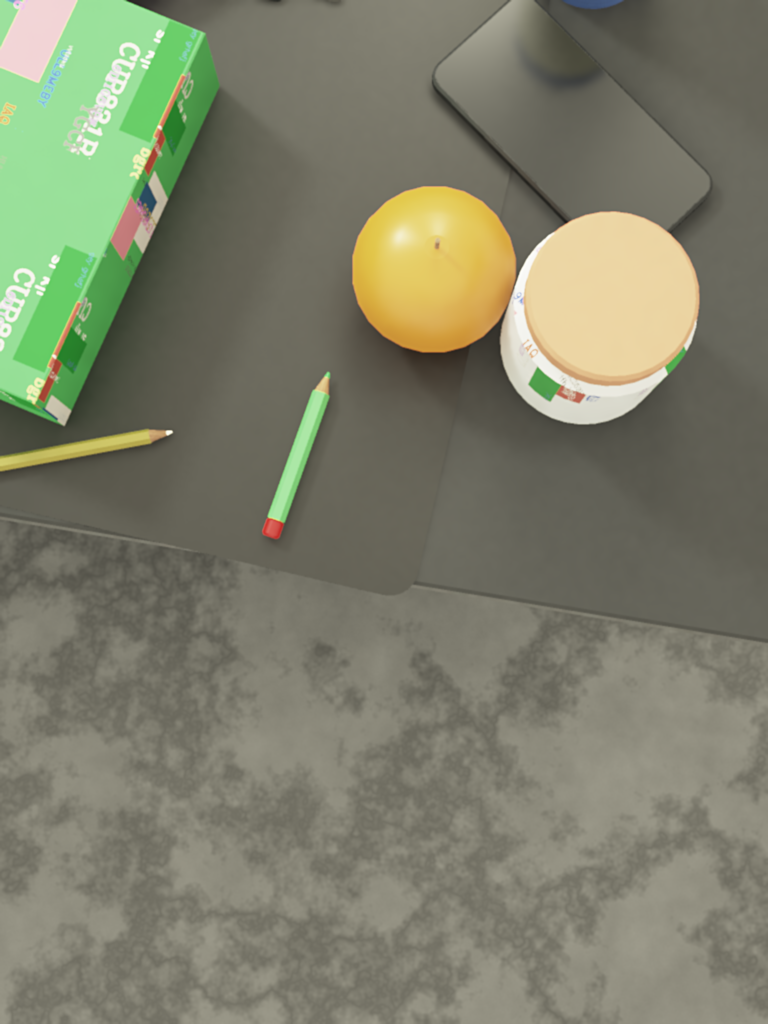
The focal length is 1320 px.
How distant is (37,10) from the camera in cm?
65.2

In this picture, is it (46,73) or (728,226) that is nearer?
(46,73)

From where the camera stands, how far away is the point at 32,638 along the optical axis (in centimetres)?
132.7

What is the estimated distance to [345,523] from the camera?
68.4 cm

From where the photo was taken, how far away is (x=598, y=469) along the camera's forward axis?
688 mm

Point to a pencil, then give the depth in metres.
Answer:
(297, 459), 0.679 metres

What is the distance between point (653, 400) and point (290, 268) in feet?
0.669

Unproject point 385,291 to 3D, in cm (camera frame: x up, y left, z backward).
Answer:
(10.6, -0.1, -63.3)

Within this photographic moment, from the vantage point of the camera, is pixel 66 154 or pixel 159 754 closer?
pixel 66 154

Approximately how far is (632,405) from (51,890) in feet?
2.914

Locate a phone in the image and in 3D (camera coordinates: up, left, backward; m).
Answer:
[567, 122], at (0.207, -0.097, -0.700)

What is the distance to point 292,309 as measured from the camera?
0.697 meters

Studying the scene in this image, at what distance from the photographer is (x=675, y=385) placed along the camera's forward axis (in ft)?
2.275

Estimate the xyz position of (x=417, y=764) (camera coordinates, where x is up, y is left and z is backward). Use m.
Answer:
(-0.252, -0.033, -1.314)

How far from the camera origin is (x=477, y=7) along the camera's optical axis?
716mm

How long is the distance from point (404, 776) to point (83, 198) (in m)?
0.807

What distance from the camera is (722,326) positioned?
697 mm

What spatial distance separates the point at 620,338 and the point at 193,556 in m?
0.808

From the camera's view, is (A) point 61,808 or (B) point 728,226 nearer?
(B) point 728,226
